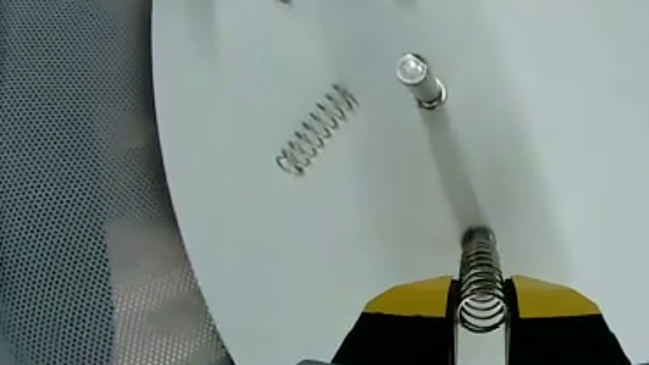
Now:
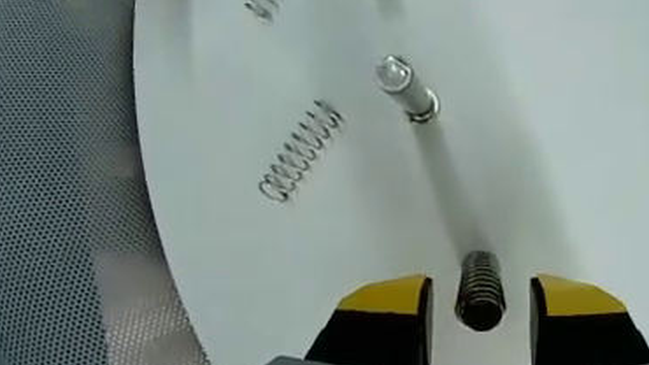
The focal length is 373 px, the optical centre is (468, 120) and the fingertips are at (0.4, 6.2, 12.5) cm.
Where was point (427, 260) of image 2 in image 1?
[430, 236]
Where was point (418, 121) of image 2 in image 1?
[426, 108]
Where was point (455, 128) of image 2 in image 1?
[460, 114]
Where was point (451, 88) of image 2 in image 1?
[458, 77]
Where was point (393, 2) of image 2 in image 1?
out of view
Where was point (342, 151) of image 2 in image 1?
[355, 131]
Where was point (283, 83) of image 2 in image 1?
[301, 66]
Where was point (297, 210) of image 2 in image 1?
[309, 184]
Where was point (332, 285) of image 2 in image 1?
[340, 256]
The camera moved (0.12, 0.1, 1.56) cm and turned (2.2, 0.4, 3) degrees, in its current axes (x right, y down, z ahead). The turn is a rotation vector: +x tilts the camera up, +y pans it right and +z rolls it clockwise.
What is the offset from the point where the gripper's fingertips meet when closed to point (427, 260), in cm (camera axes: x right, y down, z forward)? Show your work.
Same point in image 1: (430, 236)
Lens distortion: small
Corrected for the turn = (430, 236) rotated by (-2.2, -0.4, -3) degrees = (433, 254)
Disparity in x = 433 - 427 = 6 px, too small to triangulate
Depth ≈ 16.3 cm
Right of the camera ≈ -1.9 cm
Down from the camera ≈ 6.5 cm
Offset = (right, down, depth) - fingertips = (-1.9, 6.5, 16.3) - (0.4, 6.2, 12.5) = (-2.3, 0.3, 3.8) cm
Between the fingers? no
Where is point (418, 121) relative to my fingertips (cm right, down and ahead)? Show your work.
Same point in image 1: (426, 108)
Lens distortion: small
Corrected for the turn = (426, 108) rotated by (-2.2, -0.4, -3) degrees = (423, 125)
Disparity in x = 423 - 418 = 5 px, too small to triangulate
Depth ≈ 17.2 cm
Right of the camera = (x - centre x) * depth / focal length = (418 - 468) * 17.2 / 373 = -2.3 cm
Down from the camera = (y - centre y) * depth / focal length = (121 - 120) * 17.2 / 373 = 0.0 cm
Offset = (right, down, depth) - fingertips = (-2.3, 0.0, 17.2) - (0.4, 6.2, 12.5) = (-2.7, -6.2, 4.7) cm
Between the fingers? no
